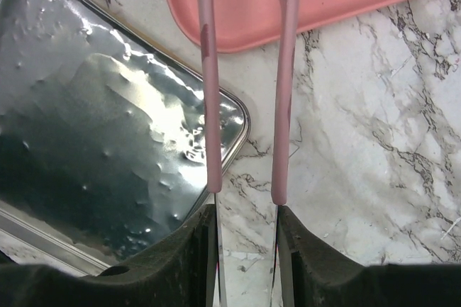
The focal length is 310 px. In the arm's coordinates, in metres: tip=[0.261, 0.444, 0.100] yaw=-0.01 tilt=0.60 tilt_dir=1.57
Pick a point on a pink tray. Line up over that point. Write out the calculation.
Pink tray: at (247, 18)
Where the gripper would land: (253, 168)
Gap right in the image ≈ -0.001 m
Gap up in the image ≈ 0.100 m
Image right, in the arm's axes = (cos(yaw), sin(yaw)) = (cos(-0.01), sin(-0.01)) = (1.000, -0.010)
Image up, in the arm's axes = (-sin(yaw), cos(yaw)) = (0.010, 1.000)
Move = gap right · image right + gap up · image up = -0.001 · (1.000, -0.010) + 0.100 · (0.010, 1.000) = (0.000, 0.100) m
Goal = tip + move = (0.261, 0.444) + (0.000, 0.100) = (0.261, 0.544) m
Distance to move = √(0.000² + 0.100²) = 0.100 m
Lined up to begin with (within 0.02 m)? 0.100 ≥ 0.02, so no
